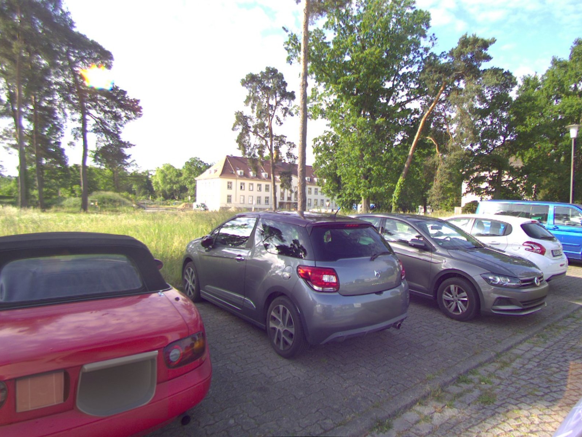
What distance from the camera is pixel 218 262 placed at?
16.2 ft

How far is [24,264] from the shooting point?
10.1ft

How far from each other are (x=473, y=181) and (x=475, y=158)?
3.36m

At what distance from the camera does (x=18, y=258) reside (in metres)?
2.57

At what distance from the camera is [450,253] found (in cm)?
533

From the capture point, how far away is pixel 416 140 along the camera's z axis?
3959 centimetres

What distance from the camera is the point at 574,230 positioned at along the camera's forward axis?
10561 millimetres

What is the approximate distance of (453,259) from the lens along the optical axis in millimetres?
5266

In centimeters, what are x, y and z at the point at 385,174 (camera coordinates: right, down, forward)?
(1219, -541, 4590)

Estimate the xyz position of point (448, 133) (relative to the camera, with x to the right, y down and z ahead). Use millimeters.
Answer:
(17797, -9204, 39824)

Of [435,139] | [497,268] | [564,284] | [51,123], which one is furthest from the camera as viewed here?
[51,123]

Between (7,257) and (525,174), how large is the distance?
58.3 meters

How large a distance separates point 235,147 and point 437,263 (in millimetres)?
50105

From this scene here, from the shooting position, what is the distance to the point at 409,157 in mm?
39997

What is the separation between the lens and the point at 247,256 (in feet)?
14.4

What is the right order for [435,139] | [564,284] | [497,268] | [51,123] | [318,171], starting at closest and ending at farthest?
[497,268] < [564,284] < [435,139] < [51,123] < [318,171]

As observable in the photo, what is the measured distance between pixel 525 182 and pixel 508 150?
6933mm

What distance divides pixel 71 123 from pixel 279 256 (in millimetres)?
41376

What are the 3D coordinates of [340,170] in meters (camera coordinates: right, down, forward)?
(6.22, -5.77, 44.49)

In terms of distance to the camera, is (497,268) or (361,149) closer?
(497,268)

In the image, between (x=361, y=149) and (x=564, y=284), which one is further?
(x=361, y=149)

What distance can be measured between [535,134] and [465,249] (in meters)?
47.8

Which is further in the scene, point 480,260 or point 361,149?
point 361,149
